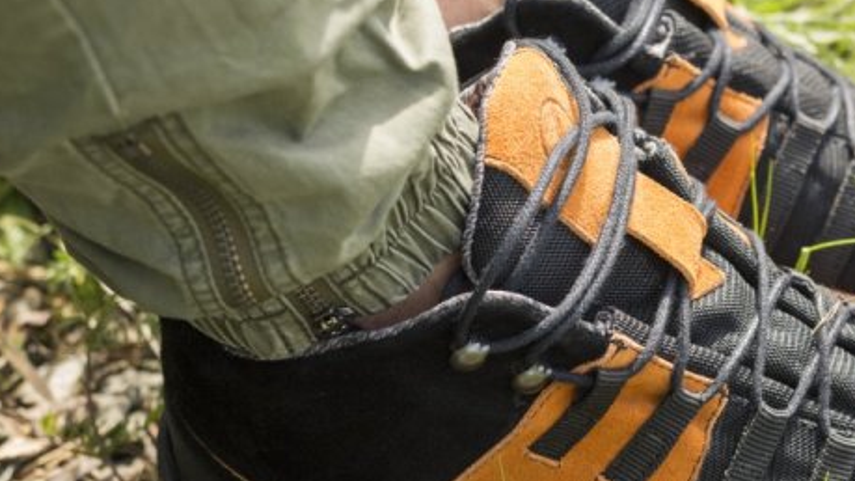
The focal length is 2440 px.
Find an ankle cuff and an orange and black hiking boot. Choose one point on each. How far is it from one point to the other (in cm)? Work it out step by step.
Ankle cuff: at (377, 265), depth ≈ 58.1 cm
Orange and black hiking boot: at (690, 431), depth ≈ 63.3 cm
Gap in the image plane ≈ 8.4 cm
Depth gap = 63.3 − 58.1 = 5.2 cm
Straight-line distance = √(gap in the image plane² + depth gap²) = √(8.4² + 5.2²) = 9.9 cm
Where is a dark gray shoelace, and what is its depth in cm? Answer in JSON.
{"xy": [675, 288], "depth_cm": 62.6}
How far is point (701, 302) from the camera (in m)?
0.63
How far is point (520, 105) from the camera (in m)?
0.61
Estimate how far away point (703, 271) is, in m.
0.63
